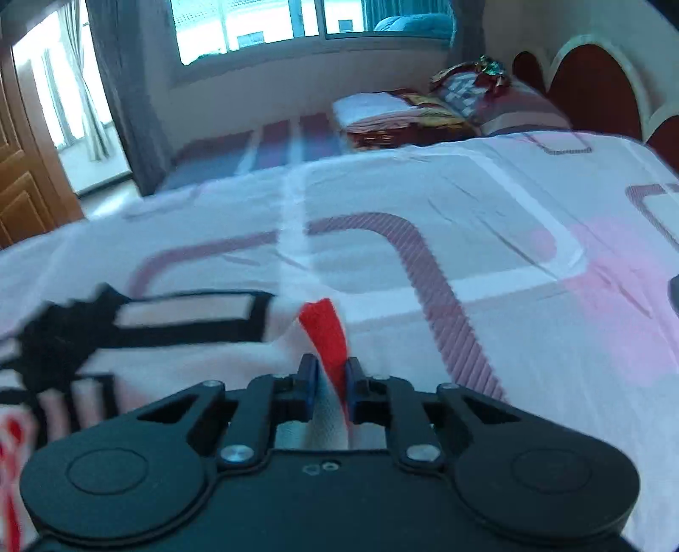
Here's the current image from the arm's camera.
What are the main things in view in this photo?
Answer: Gripper, beds, printed cloth, pillows, folded bedding, curtains, window, wooden door
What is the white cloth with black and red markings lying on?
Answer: A bed
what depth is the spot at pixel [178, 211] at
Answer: The camera is 13.3 in from the spot at pixel [178, 211].
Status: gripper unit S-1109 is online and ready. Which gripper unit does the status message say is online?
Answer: S-1109
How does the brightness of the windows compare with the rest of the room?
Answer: The windows are much brighter than the rest of the room.
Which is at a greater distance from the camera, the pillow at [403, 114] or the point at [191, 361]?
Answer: The pillow, it's more distant.
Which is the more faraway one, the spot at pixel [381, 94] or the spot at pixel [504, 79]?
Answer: The spot at pixel [381, 94] sits farther back.
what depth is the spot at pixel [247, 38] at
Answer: 56.0 in or so.
